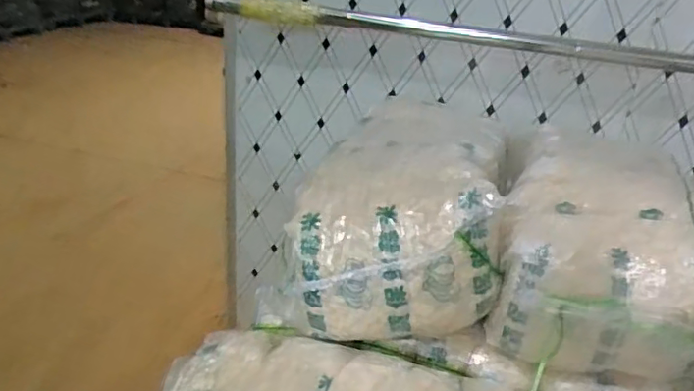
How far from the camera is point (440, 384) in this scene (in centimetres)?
73.7

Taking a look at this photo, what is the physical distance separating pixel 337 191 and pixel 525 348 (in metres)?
0.327

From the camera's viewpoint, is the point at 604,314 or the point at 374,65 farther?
the point at 374,65

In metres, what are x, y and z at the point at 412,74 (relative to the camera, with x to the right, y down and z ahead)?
(0.150, -0.276, 1.357)

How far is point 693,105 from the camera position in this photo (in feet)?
4.055

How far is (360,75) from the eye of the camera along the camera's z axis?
138.5cm

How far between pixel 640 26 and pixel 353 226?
0.814 m

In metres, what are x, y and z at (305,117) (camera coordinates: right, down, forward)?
(-0.102, -0.193, 1.470)

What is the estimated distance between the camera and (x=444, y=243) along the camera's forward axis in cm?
72.8

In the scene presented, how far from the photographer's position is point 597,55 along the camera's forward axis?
1.238 meters

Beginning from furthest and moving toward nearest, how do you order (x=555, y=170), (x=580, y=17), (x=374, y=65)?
(x=374, y=65), (x=580, y=17), (x=555, y=170)

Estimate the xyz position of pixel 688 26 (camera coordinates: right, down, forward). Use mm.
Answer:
(671, -332, 1172)

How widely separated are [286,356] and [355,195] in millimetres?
234

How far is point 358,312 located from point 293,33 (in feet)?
2.650

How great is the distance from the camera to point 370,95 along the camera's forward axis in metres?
1.402

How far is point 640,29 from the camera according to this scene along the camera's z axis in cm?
119.6

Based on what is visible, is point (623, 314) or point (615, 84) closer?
point (623, 314)

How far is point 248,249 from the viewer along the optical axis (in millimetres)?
1692

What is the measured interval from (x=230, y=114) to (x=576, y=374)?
105.1 cm

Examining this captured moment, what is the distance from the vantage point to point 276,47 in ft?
4.582

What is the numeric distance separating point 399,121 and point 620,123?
55.1cm

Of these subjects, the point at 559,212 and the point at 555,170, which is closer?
the point at 559,212

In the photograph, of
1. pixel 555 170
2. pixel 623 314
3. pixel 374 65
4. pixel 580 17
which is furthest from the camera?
pixel 374 65
